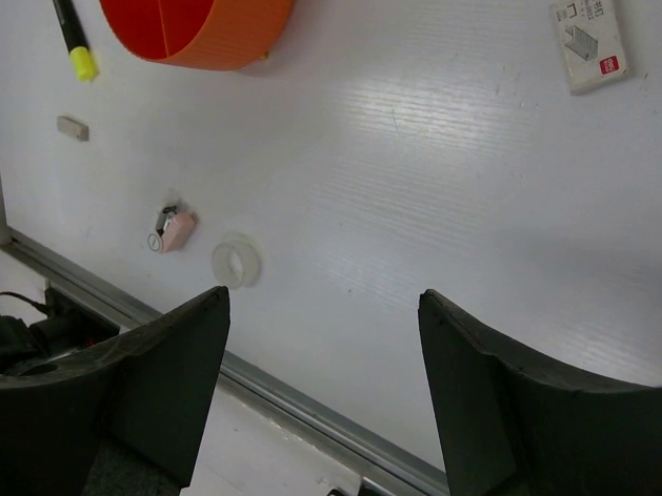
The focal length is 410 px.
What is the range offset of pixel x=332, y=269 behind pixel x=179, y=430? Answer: It's 0.282 meters farther away.
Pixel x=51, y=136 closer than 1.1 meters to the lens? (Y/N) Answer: Y
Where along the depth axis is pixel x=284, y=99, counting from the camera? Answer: Roughly 0.372 meters from the viewpoint.
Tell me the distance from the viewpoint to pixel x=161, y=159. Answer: Its depth is about 0.480 meters.
